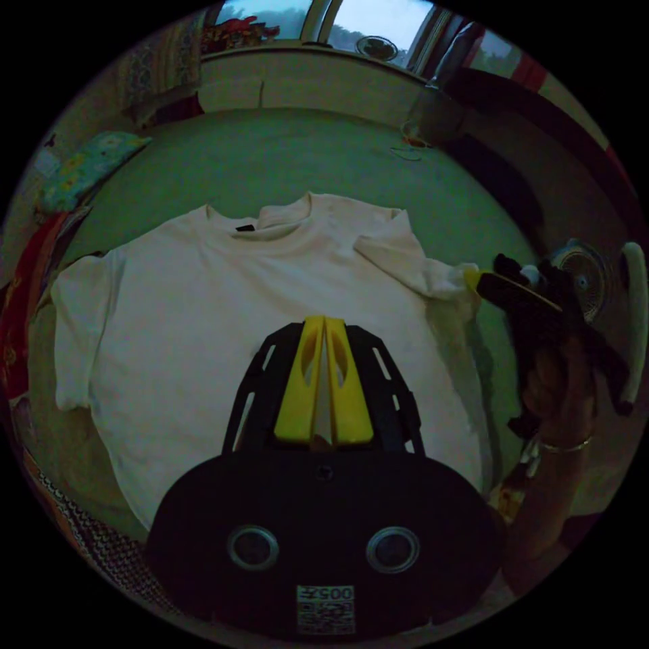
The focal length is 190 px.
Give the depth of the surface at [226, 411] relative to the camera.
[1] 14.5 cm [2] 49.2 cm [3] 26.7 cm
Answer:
3
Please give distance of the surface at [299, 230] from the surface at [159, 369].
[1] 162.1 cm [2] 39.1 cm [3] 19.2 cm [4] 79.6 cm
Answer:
2
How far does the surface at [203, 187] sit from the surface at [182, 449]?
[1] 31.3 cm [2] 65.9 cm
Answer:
2
